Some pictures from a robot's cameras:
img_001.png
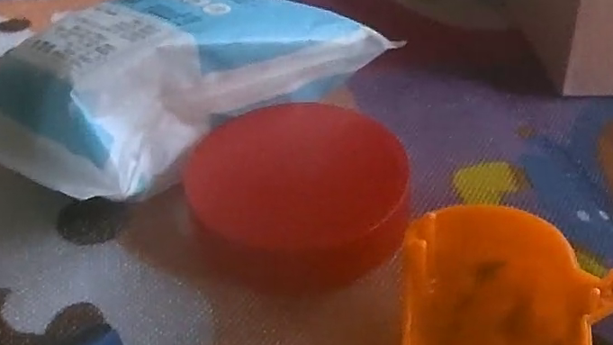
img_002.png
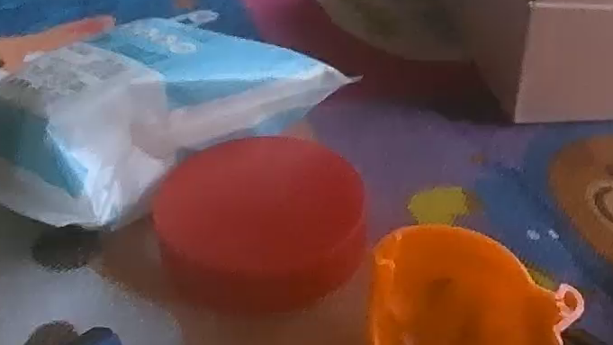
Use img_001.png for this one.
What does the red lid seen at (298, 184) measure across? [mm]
60
